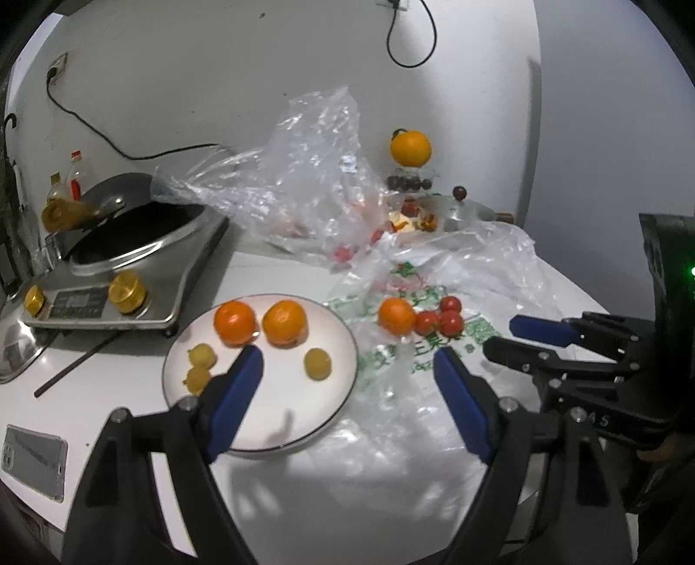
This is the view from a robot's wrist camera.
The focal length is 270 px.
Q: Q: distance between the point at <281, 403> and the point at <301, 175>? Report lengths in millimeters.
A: ~282 millimeters.
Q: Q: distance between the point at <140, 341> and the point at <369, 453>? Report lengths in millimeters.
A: ~287 millimeters.
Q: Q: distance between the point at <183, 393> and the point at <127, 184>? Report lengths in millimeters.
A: ~386 millimeters.
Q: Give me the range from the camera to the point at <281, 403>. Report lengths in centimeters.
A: ~20.1 centimeters.
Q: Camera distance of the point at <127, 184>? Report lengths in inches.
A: ~12.8 inches.
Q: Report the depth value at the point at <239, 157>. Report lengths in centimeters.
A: ~43.5 centimeters.
